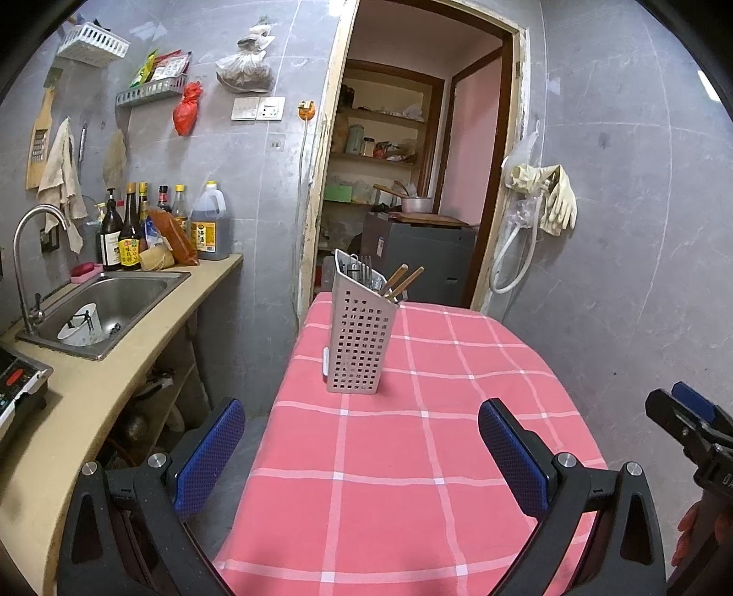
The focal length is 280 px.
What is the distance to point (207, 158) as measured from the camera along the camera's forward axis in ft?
2.356

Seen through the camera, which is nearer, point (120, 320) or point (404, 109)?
point (120, 320)

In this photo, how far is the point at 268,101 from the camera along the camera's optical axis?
2.176 feet

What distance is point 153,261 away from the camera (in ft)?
2.092

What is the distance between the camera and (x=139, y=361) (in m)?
0.326

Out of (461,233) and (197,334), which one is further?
(461,233)

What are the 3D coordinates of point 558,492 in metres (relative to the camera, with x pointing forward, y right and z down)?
(0.050, 0.051, 0.045)

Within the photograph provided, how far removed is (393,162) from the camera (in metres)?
1.998

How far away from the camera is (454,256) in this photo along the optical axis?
1.410 m

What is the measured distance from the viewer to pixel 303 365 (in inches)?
16.60

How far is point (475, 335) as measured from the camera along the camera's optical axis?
57.4 centimetres

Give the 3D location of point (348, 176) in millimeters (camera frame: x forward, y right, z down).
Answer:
(2018, -108, -1121)

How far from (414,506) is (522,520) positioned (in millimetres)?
124

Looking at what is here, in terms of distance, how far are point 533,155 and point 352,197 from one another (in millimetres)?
1454

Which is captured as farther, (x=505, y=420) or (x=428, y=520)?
(x=428, y=520)

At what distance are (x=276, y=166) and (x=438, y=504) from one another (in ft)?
3.070

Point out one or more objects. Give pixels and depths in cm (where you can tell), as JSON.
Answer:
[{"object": "steel sink", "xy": [110, 303]}, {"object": "hose", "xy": [535, 229], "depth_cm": 82.0}, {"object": "pink checked cloth", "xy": [412, 440], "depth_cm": 30.5}, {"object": "counter", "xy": [92, 390]}, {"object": "white perforated utensil holder", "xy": [361, 337], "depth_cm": 34.1}, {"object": "doorway", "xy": [403, 193], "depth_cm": 159.4}]

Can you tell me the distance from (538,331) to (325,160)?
0.965 metres
